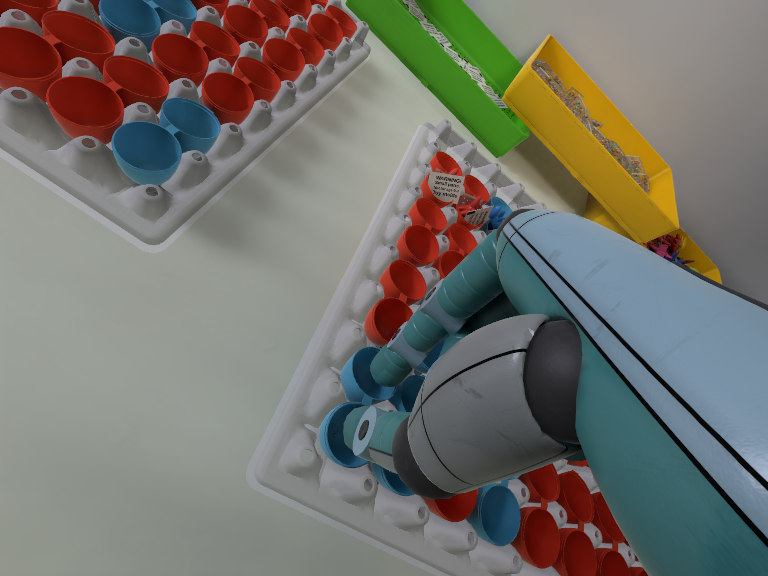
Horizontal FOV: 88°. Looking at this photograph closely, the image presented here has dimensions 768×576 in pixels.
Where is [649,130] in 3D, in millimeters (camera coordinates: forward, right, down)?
(562, 371, -220)

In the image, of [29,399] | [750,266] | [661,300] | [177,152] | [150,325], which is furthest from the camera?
[750,266]

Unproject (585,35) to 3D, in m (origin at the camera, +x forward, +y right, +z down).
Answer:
(0.508, 0.255, -0.319)

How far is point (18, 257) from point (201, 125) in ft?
0.388

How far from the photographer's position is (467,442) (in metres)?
0.095

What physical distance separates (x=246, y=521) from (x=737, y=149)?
2.349ft

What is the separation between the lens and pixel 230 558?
6.67 inches

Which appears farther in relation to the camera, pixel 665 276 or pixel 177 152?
pixel 177 152

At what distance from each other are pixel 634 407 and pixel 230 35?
318mm

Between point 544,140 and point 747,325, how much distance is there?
16.94 inches

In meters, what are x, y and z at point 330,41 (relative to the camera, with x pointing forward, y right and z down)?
(0.333, -0.044, -0.204)

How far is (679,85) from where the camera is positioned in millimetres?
514

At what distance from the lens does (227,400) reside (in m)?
0.195

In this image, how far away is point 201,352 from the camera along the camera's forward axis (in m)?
0.198

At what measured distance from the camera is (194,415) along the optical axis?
185 mm

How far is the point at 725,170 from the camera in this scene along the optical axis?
22.37 inches

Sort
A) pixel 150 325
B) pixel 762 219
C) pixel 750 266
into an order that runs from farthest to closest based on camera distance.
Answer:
pixel 750 266 → pixel 762 219 → pixel 150 325

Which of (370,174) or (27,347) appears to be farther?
(370,174)

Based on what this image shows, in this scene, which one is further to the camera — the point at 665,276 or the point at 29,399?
the point at 29,399

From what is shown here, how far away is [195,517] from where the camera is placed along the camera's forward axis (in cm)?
16.9

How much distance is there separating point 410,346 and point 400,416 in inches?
2.21

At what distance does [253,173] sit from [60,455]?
0.181 m

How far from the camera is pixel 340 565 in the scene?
191 millimetres
